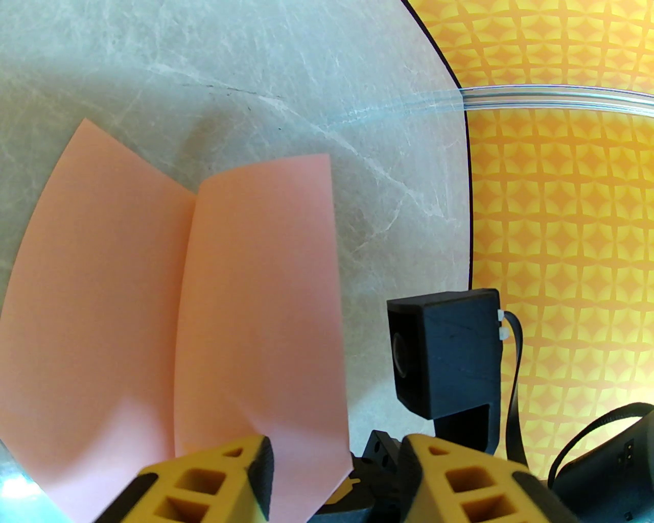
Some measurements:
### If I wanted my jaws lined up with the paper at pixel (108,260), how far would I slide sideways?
left by 6.2 cm

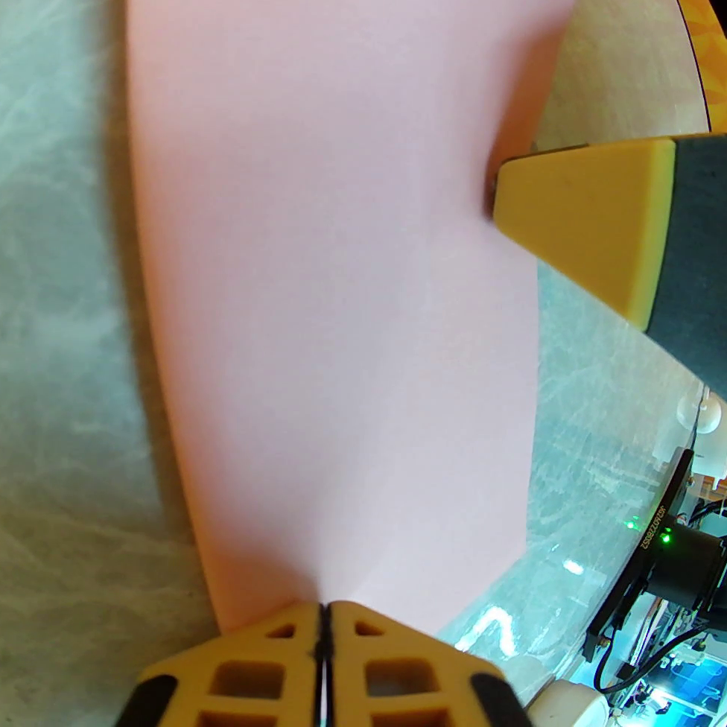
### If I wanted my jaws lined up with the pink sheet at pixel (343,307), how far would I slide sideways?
right by 1.1 cm

